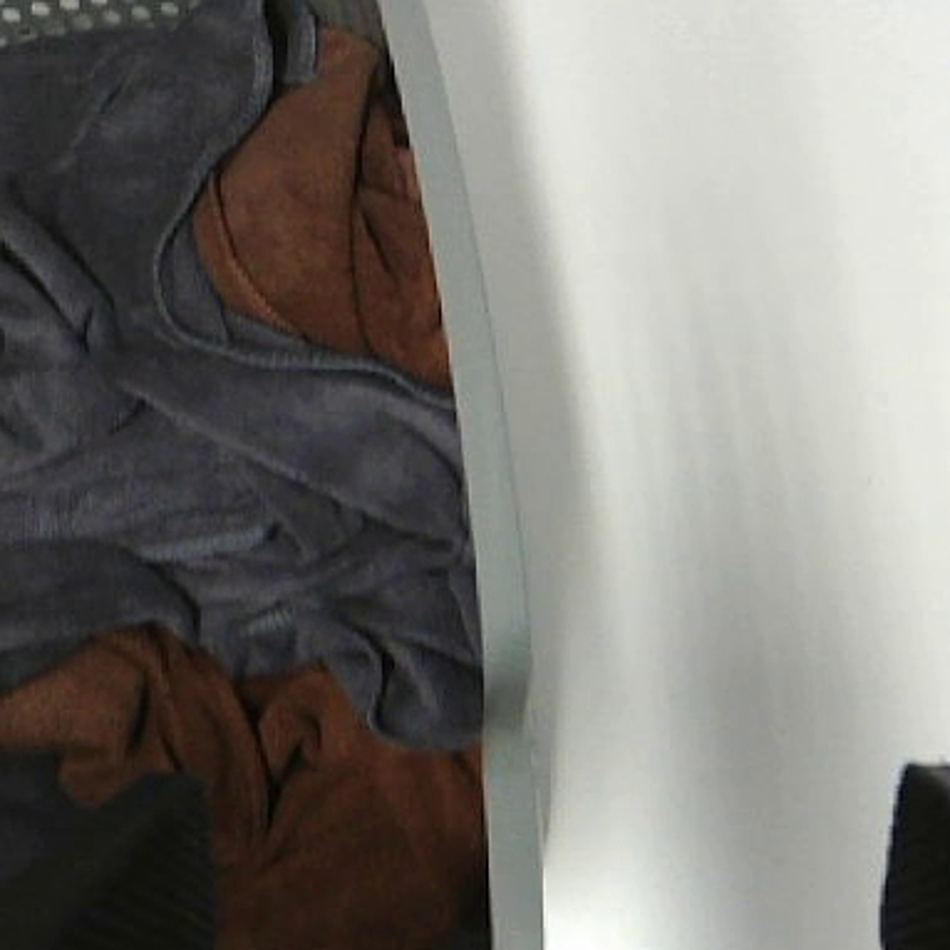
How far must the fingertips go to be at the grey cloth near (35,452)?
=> 310 mm
